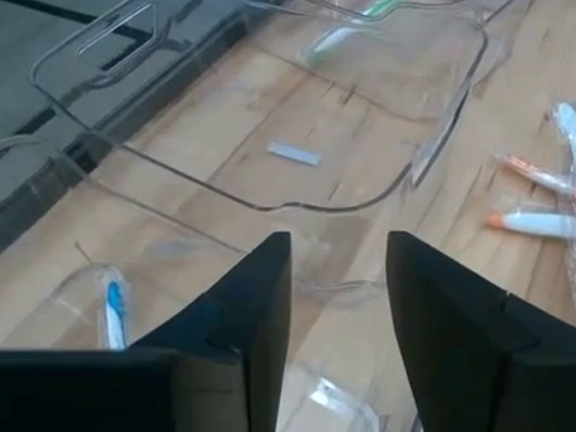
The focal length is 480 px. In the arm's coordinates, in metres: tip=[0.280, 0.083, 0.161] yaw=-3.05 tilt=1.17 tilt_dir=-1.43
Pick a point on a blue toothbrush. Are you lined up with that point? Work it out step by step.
Blue toothbrush: at (113, 306)
Where the gripper would land if lowered vertically: below the image
Gap right in the image: about -0.145 m
Gap up in the image: about 0.088 m
Image right, in the arm's axes = (cos(yaw), sin(yaw)) = (cos(-3.05), sin(-3.05)) = (-0.996, -0.091)
Image up, in the arm's axes = (-sin(yaw), cos(yaw)) = (0.091, -0.996)
Move = gap right * image right + gap up * image up = -0.145 * (-0.996, -0.091) + 0.088 * (0.091, -0.996) = (0.152, -0.074) m
New position = tip + move = (0.280, 0.083) + (0.152, -0.074) = (0.432, 0.009) m
Distance to move = sqrt(0.152^2 + (-0.074)^2) = 0.169 m
Lined up (within 0.02 m)? 0.169 >= 0.02, so no
